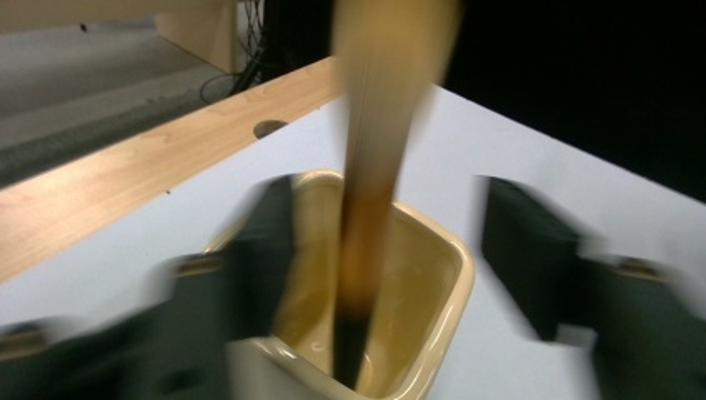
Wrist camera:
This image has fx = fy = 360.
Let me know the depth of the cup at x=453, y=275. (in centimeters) 14.3 cm
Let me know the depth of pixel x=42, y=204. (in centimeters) 27.4 cm
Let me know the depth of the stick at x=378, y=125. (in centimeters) 7.8 cm
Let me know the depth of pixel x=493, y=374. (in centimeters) 22.8 cm
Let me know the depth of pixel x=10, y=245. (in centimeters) 24.5 cm
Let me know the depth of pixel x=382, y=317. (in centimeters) 20.4 cm
